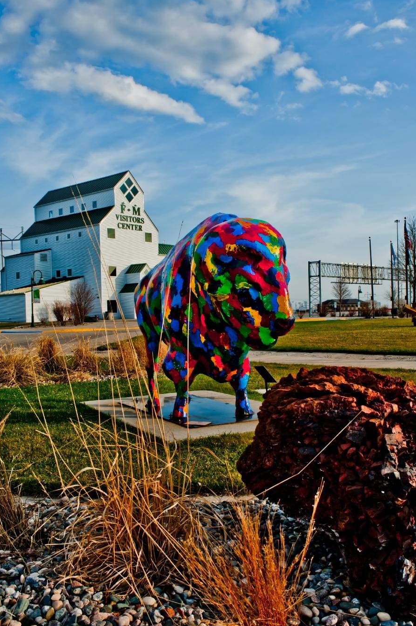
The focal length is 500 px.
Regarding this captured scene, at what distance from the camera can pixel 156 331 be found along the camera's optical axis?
485cm

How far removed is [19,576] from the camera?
232cm

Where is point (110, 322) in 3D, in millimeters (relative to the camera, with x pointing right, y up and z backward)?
(-5749, -575, -29598)

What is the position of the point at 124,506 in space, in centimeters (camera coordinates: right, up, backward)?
(-38, -89, -234)

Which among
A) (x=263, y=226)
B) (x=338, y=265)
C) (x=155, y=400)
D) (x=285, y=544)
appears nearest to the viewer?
(x=285, y=544)

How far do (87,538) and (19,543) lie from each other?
0.51 metres

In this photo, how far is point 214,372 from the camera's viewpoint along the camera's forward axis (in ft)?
14.1

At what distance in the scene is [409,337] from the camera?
16765mm

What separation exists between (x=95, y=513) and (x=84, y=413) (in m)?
3.50

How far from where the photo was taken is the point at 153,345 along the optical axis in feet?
16.9

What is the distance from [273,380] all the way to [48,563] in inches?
94.4

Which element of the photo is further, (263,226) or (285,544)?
(263,226)

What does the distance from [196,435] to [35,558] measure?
2189mm

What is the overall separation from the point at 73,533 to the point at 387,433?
5.15 ft

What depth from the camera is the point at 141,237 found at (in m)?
42.1

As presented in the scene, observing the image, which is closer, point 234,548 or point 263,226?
point 234,548

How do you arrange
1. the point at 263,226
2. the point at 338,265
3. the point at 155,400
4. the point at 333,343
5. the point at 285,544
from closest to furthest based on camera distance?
1. the point at 285,544
2. the point at 263,226
3. the point at 155,400
4. the point at 333,343
5. the point at 338,265

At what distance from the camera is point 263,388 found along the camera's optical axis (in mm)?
8020

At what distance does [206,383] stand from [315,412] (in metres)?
6.56

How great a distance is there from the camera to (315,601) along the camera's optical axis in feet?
6.76

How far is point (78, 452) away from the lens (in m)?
4.32

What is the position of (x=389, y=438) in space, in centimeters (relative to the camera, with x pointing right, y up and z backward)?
(77, -53, -210)
